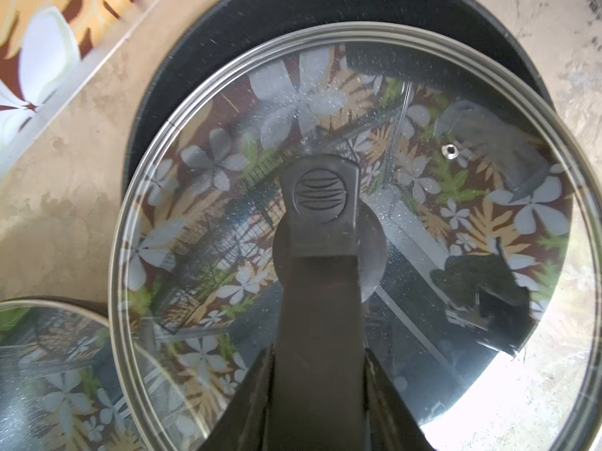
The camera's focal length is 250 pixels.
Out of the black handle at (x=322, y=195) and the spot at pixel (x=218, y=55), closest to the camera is the black handle at (x=322, y=195).
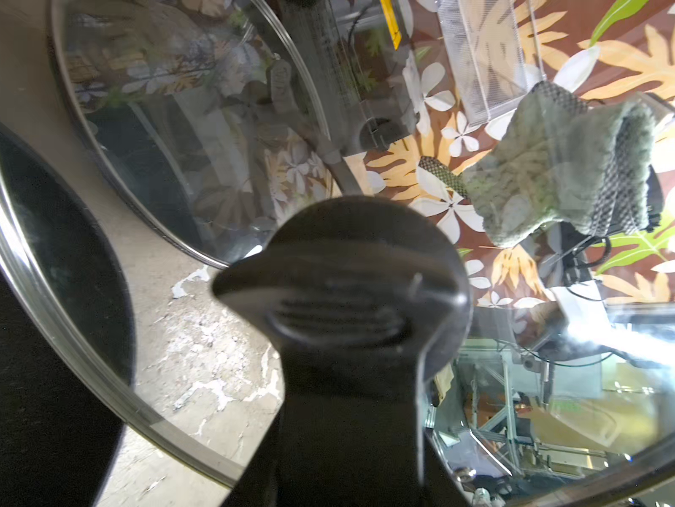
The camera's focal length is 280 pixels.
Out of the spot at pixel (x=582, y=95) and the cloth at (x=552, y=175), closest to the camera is the cloth at (x=552, y=175).
